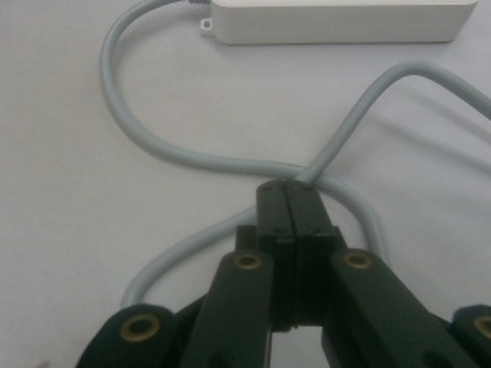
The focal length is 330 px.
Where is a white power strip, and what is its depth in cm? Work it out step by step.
Location: (246, 22)
Opposite edges: (201, 22), (464, 22)
Apparent size = 464 − 201 = 263 px
Actual size ≈ 17.0 cm
Depth = focal length × actual size / apparent size = 330 × 17.0 / 263 = 21.3 cm
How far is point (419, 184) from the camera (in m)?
0.173
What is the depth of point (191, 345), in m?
0.050
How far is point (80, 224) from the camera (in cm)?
16.2
